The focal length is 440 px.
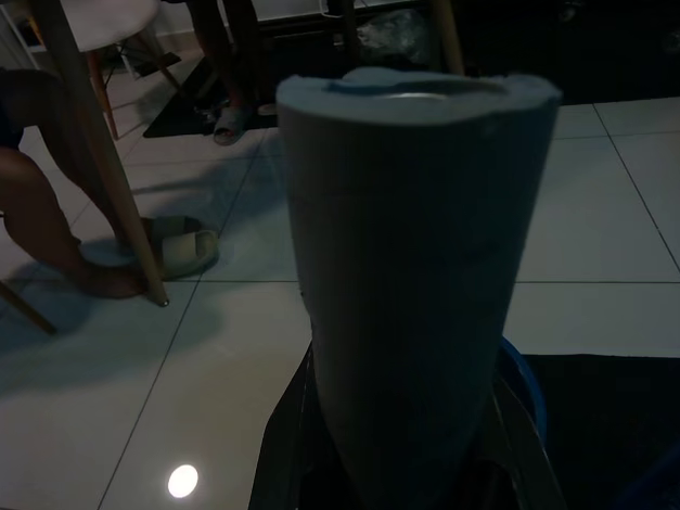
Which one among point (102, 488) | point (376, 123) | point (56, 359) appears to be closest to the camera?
point (376, 123)

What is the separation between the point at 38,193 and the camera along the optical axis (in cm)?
85.1

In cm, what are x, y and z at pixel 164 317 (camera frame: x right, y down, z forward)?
(-40.9, 14.6, 103.6)

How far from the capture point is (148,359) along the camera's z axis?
0.961m

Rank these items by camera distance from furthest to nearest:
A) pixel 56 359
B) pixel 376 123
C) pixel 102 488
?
1. pixel 56 359
2. pixel 102 488
3. pixel 376 123

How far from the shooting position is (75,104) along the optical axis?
32.76 inches

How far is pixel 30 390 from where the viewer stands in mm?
956

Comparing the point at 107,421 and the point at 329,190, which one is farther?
the point at 107,421

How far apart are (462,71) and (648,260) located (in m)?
0.657

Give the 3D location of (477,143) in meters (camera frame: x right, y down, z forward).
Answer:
(0.016, -0.013, 0.052)

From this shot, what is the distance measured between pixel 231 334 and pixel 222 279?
0.173m

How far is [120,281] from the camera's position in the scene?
108.9 centimetres

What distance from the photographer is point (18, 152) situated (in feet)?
2.743

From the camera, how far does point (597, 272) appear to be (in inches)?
35.98

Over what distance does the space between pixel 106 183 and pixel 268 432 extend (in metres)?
0.968

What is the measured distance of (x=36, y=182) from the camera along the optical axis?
2.759 ft

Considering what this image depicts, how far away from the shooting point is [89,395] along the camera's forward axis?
0.923m

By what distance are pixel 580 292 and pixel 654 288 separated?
0.137 meters

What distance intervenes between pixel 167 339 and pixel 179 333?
2.8 cm

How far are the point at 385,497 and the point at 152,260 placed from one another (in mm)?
1042

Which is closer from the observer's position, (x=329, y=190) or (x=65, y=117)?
(x=329, y=190)

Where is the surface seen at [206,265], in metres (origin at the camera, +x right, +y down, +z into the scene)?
(-0.339, 0.027, 1.133)

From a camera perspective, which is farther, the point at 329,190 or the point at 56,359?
the point at 56,359
